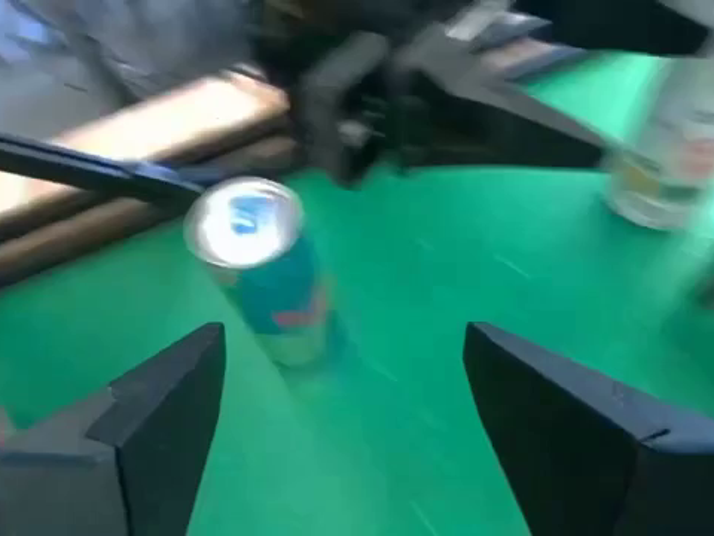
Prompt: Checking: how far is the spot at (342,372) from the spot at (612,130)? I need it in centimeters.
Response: 27.0cm

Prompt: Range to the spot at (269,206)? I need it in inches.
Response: 8.1in

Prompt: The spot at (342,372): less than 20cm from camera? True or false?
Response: false

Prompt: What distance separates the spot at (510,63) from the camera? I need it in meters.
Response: 0.416m

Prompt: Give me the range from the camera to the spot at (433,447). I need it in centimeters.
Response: 27.7cm

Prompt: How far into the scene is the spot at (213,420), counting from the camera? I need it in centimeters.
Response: 9.5cm

